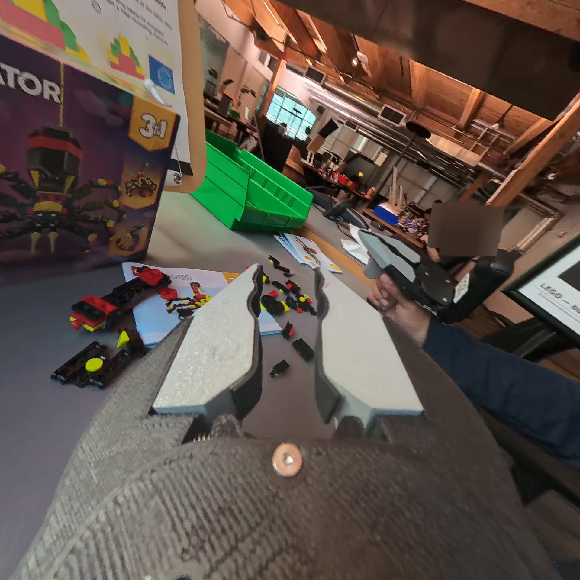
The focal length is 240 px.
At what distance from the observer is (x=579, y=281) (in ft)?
1.783

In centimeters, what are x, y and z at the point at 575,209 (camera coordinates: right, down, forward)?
(583.2, -164.7, 497.9)

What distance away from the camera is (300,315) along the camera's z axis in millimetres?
317

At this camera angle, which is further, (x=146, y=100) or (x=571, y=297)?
(x=571, y=297)

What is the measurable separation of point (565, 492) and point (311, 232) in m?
0.640

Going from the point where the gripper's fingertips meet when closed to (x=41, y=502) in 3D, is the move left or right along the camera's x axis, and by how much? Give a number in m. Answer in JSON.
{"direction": "left", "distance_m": 0.103}

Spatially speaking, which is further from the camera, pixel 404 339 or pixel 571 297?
pixel 571 297

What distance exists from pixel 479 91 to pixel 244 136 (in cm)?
411.2

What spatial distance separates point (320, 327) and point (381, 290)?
324mm

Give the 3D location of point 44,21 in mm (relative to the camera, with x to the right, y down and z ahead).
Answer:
(-180, -197, 179)

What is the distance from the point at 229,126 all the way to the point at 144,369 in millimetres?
2332

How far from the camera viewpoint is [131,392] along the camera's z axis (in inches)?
2.63

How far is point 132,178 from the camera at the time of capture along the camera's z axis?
0.610 feet

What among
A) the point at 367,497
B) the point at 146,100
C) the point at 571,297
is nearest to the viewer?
the point at 367,497

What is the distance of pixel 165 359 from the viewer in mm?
76

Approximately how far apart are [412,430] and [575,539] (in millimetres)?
2118

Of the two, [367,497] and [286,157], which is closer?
[367,497]

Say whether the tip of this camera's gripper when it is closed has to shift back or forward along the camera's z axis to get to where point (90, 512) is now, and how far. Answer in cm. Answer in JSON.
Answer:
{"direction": "back", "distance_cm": 10.6}

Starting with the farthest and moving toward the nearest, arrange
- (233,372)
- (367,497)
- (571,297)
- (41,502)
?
1. (571,297)
2. (41,502)
3. (233,372)
4. (367,497)

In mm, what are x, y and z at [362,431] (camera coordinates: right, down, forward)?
(17, 34, 58)

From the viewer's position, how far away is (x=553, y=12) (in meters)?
2.436

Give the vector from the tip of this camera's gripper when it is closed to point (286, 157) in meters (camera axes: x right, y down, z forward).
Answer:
(-0.013, -0.506, 0.802)

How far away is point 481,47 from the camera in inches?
108.50

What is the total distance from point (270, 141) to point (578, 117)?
3756 mm

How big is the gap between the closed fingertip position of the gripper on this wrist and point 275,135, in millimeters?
924

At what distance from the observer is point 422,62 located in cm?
302.4

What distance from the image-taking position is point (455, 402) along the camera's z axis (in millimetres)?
65
